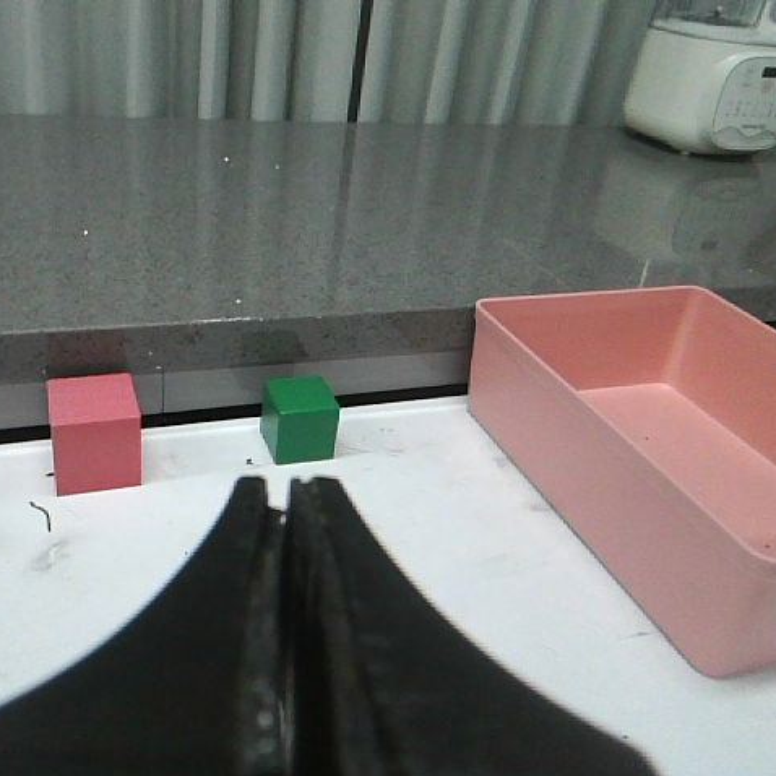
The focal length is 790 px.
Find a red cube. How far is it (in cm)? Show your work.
Pixel: (94, 409)
Edges: (91, 375), (101, 489)
Size in the image = √((101 − 91)² + (489 − 375)²) = 114 px
True size ≈ 8.3 cm
Distance = focal length × true size / size in the image = 790 × 8.3 / 114 = 57.5 cm
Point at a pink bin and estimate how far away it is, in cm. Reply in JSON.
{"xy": [655, 409], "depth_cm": 72.8}
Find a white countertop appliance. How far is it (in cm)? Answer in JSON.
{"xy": [719, 73], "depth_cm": 114.7}
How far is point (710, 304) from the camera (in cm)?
72.7
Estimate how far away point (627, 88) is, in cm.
136.5
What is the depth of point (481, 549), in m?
0.54
